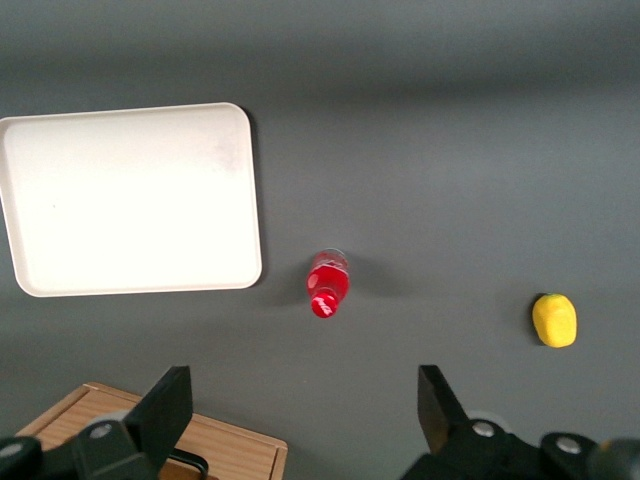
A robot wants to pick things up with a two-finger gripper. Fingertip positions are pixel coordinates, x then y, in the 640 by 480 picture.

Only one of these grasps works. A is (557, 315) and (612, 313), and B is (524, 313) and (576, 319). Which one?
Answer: B

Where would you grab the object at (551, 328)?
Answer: [[521, 324], [578, 319]]

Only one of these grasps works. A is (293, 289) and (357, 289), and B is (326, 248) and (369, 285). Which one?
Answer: A

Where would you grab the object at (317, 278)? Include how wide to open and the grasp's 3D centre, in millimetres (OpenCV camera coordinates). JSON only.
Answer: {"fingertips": [[307, 270], [352, 313]], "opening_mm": 68, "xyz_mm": [6, 56, 421]}

